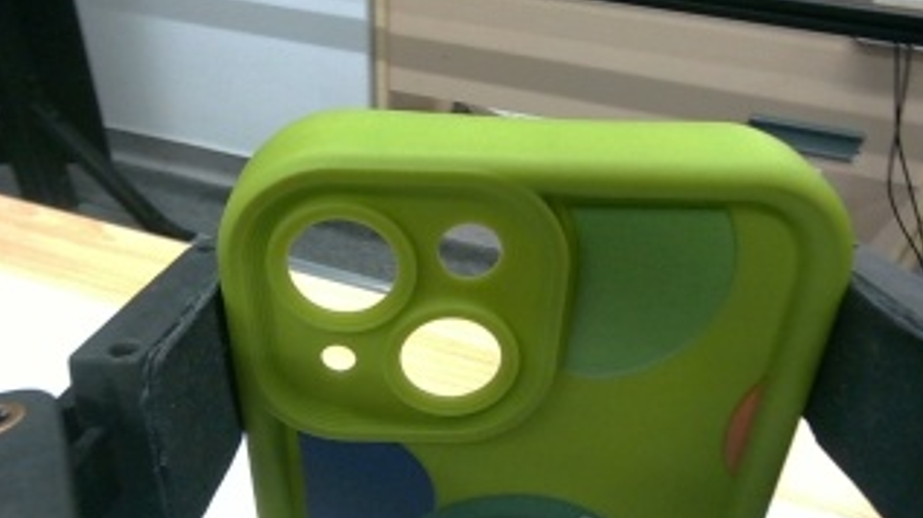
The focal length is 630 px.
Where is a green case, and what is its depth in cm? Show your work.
Location: (528, 417)
Edges: (231, 340), (825, 340)
Span in pixels = 825 - 231 = 594 px
Actual span ~ 7.4 cm
Distance from the camera = focal length * actual span / span in pixels = 630 * 7.4 / 594 = 7.8 cm
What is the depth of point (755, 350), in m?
0.08
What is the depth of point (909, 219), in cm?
126.8
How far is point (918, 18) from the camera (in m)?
0.79
